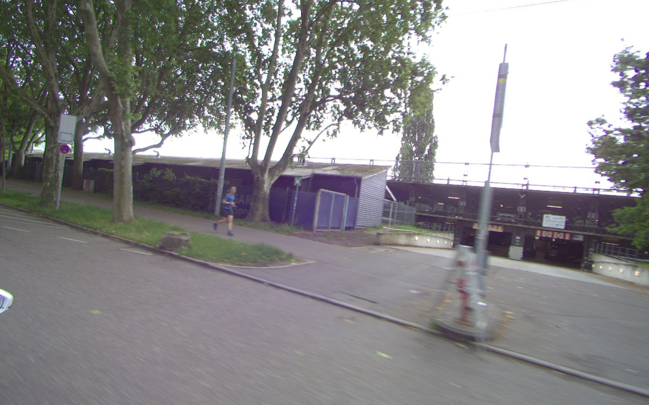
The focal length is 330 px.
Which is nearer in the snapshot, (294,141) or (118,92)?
(118,92)

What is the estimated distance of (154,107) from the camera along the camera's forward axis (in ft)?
84.0

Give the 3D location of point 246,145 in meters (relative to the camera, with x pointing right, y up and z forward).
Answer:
(-4.72, 3.79, 19.91)

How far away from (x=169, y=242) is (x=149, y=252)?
513mm

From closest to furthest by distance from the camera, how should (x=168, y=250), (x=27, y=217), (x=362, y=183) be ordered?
(x=168, y=250)
(x=27, y=217)
(x=362, y=183)

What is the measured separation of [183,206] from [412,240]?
15476 millimetres

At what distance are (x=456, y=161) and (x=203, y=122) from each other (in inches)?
1017

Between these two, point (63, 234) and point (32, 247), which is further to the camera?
point (63, 234)

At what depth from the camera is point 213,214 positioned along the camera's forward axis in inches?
836

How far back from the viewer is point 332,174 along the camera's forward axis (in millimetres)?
22643

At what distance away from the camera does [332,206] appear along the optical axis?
19.0m

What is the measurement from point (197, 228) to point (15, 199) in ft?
41.6

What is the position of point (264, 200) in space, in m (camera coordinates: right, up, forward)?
(-3.38, 0.56, 18.22)

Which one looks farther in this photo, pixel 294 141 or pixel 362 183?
pixel 362 183

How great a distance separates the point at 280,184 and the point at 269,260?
14878 millimetres

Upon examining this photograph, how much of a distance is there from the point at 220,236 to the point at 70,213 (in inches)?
278

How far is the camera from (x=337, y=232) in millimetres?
19532

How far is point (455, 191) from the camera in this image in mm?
36158

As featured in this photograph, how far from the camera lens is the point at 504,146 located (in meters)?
6.69

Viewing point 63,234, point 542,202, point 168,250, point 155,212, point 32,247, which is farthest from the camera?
point 542,202

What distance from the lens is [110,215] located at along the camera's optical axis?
551 inches

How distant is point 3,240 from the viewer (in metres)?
7.41

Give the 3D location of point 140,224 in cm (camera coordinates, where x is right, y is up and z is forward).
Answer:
(-668, -44, 1200)
